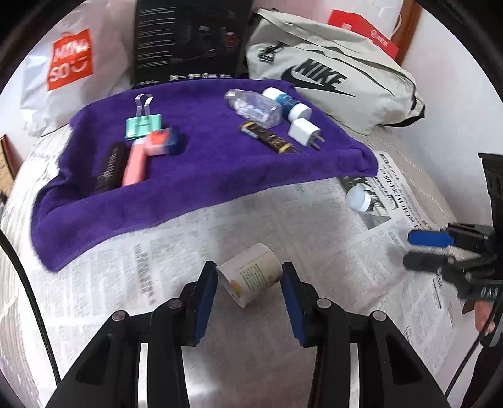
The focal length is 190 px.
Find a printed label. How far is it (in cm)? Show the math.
Pixel: (251, 276)
Edges: (245, 283), (263, 273)
Size in pixels = sqrt((263 - 245)**2 + (283 - 273)**2) = 21 px
Physical size ~ 1.1 cm
Distance = focal length * physical size / size in pixels = 190 * 1.1 / 21 = 10.0 cm
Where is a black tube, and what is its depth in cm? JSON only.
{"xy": [108, 169], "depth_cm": 14.3}
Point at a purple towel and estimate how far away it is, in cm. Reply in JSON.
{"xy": [201, 169], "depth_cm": 13.3}
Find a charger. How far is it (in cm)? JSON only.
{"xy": [303, 131], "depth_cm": 21.5}
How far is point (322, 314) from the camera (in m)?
0.07
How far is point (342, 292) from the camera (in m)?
0.14
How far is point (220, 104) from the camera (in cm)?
25.7
